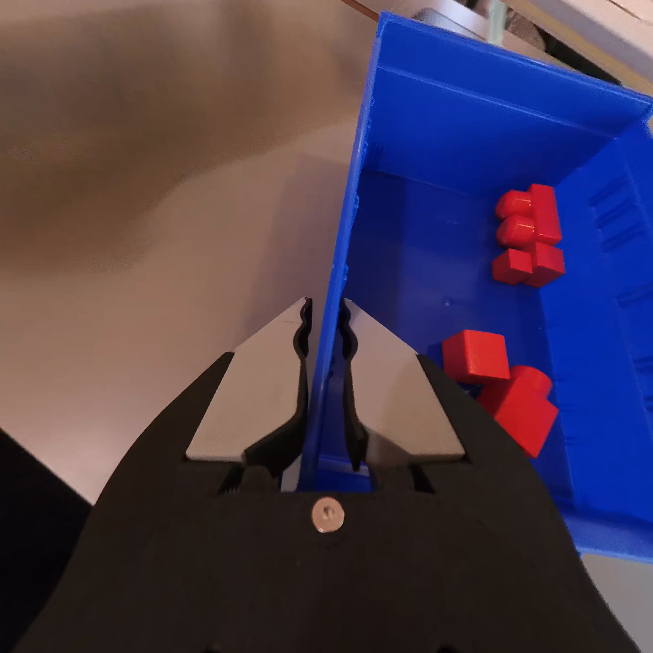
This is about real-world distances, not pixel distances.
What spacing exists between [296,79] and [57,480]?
41.2 cm

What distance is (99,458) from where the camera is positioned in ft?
0.508

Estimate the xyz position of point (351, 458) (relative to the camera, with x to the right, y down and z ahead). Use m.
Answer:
(0.007, 0.039, 0.080)

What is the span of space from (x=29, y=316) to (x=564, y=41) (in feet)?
1.469

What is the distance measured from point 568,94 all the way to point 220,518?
317 mm

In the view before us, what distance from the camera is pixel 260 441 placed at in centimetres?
6.6

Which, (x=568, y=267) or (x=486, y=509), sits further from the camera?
(x=568, y=267)

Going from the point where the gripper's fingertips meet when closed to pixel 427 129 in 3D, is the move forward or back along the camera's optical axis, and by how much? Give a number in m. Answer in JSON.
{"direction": "forward", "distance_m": 0.078}

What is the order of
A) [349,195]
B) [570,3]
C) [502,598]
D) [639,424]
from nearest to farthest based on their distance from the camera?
[502,598]
[349,195]
[639,424]
[570,3]

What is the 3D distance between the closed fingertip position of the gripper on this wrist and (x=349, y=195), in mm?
54

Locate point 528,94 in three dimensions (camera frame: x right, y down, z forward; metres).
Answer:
(0.150, -0.172, 0.203)

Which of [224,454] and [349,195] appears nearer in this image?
[224,454]

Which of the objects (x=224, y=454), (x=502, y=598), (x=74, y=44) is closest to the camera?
(x=502, y=598)

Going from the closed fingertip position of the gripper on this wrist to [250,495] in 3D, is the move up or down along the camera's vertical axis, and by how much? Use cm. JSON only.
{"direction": "down", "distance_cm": 4.7}

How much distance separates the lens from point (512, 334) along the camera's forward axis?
22.7 centimetres

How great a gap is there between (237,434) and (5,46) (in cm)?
43.8

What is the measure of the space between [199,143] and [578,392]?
0.372 meters

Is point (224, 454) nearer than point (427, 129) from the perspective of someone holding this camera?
Yes

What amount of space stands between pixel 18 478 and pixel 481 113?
401 mm

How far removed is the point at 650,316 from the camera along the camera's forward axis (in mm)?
171

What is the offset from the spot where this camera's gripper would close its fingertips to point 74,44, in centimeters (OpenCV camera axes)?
(-24.7, -26.2, 11.6)

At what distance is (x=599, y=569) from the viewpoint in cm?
17.5

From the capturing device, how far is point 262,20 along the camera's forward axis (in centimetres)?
33.7

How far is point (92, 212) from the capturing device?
0.208 meters

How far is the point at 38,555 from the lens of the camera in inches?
6.73

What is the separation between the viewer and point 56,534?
0.556 feet

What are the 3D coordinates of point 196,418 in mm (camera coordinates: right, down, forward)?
(-34, 24, 71)
